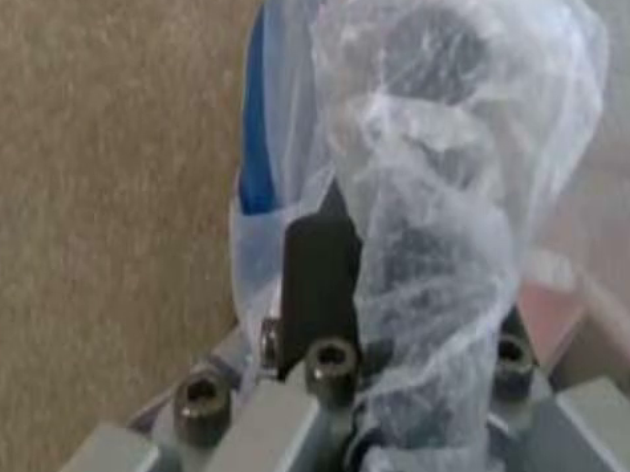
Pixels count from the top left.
Prompt: Looking at this photo, what's the depth of point (195, 157)? A rough figure will do.
Response: roughly 15 in

Prompt: what is distance of point (52, 375) to the camera
A rough figure will do.
Response: roughly 13 in

Prompt: How distant is point (84, 272) from point (154, 146)? A rough figure will do.
Response: roughly 3 in

Prompt: point (159, 235) vs point (320, 304), which is further away
Response: point (159, 235)

